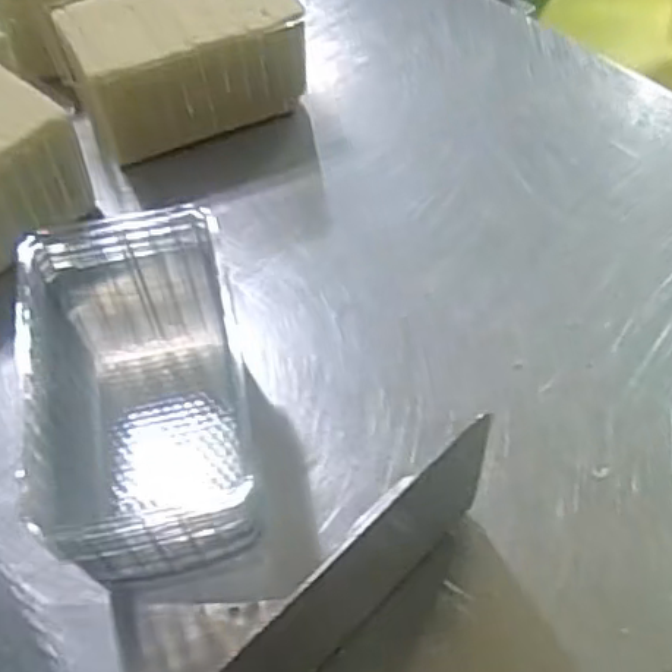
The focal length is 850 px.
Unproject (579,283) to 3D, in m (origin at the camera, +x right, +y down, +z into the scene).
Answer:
(0.191, -0.041, 0.659)

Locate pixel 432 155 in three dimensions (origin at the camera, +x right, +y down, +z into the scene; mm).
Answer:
(86, -160, 760)

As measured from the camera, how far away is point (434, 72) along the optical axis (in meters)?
0.817

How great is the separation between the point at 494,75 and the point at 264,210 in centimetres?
27.0

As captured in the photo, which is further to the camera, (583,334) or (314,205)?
(314,205)

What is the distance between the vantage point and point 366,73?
0.814 metres

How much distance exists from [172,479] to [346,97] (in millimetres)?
448

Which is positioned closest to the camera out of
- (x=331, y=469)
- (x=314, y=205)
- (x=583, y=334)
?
(x=331, y=469)

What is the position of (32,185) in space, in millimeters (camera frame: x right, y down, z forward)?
(-227, -113, 659)

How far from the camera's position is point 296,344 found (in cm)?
63.0

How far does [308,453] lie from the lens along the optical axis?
57.6 cm

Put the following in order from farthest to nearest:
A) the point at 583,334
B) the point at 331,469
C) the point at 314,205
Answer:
the point at 314,205 → the point at 583,334 → the point at 331,469

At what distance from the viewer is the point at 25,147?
0.642 meters

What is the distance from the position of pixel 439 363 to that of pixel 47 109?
1.134 ft

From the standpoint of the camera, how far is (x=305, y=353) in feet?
2.056

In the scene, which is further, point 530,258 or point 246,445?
point 530,258

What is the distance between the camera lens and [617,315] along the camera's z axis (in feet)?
2.074

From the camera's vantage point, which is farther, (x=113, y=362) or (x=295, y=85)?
(x=295, y=85)

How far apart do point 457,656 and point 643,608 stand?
117 millimetres

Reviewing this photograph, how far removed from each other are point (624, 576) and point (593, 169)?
0.368m

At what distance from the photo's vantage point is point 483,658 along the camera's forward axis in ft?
1.608

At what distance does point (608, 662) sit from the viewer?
1.581 feet

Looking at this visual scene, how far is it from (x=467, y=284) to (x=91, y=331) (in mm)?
285
